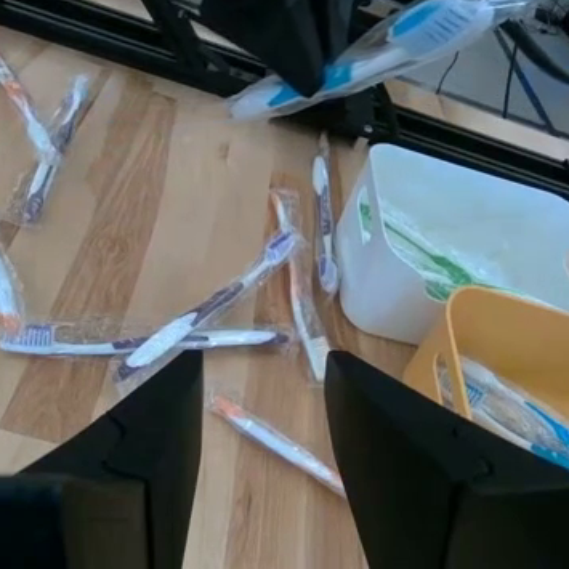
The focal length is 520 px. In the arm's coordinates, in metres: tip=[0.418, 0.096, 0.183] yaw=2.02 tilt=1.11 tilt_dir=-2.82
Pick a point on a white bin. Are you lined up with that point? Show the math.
White bin: at (502, 221)
Going straight down, the gripper lands: below the image
Offset right in the image ≈ 0.288 m
Offset up in the image ≈ 0.289 m
Image right, in the arm's axes = (cos(yaw), sin(yaw)) = (cos(2.02), sin(2.02)) = (-0.434, 0.901)
Image up, in the arm's axes = (-sin(yaw), cos(yaw)) = (-0.901, -0.434)
Move = offset right × image right + offset up × image up = 0.288 × (-0.434, 0.901) + 0.289 × (-0.901, -0.434) = (-0.385, 0.134) m
Target = tip + move = (0.418, 0.096) + (-0.385, 0.134) = (0.033, 0.230) m
Distance to move = √((-0.385)² + 0.134²) = 0.408 m
Lined up (within 0.02 m)? 0.408 ≥ 0.02, so no
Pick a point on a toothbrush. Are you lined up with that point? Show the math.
Toothbrush: at (164, 338)
Going straight down, the gripper lands: below the image
Offset right in the image ≈ 0.001 m
Offset up in the image ≈ 0.132 m
Image right, in the arm's axes = (cos(yaw), sin(yaw)) = (cos(2.02), sin(2.02)) = (-0.434, 0.901)
Image up, in the arm's axes = (-sin(yaw), cos(yaw)) = (-0.901, -0.434)
Move = offset right × image right + offset up × image up = 0.001 × (-0.434, 0.901) + 0.132 × (-0.901, -0.434) = (-0.119, -0.056) m
Target = tip + move = (0.418, 0.096) + (-0.119, -0.056) = (0.299, 0.040) m
Distance to move = √((-0.119)² + (-0.056)²) = 0.132 m
Lined up (within 0.02 m)? 0.132 ≥ 0.02, so no
